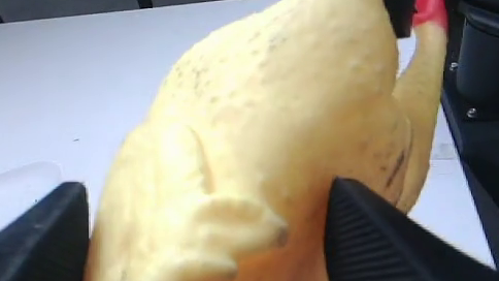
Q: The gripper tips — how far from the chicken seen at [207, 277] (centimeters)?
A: Estimated at 2.0cm.
